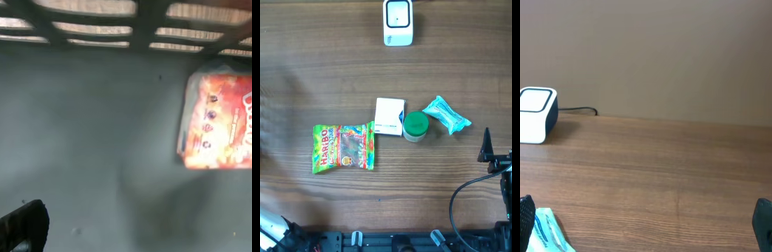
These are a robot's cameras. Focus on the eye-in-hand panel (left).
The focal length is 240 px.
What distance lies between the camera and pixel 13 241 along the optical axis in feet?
0.27

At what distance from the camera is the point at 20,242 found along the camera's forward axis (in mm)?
87

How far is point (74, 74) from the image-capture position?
15.3 cm

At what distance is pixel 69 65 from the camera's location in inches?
5.98

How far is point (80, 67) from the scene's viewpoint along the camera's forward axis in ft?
0.50

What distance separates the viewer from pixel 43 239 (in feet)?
0.32

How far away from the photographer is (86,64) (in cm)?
15.2

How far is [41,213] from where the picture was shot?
9.7 centimetres
